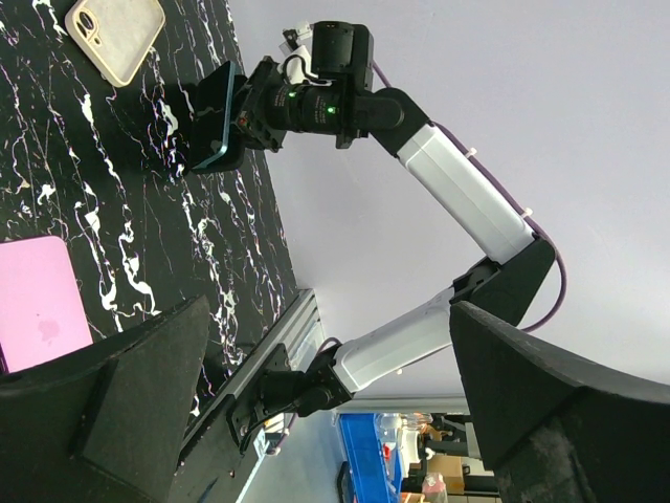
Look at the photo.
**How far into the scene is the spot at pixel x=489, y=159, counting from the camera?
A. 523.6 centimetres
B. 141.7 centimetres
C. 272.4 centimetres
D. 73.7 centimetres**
D.

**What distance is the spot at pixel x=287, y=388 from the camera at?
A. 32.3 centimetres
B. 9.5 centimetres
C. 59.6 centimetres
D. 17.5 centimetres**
C.

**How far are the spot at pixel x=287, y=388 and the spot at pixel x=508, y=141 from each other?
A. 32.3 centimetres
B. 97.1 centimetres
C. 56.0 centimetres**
C.

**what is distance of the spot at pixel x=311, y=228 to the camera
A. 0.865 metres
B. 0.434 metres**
A.

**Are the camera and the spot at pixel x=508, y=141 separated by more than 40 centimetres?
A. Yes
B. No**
A.

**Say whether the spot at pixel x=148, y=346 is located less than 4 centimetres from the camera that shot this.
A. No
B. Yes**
A.

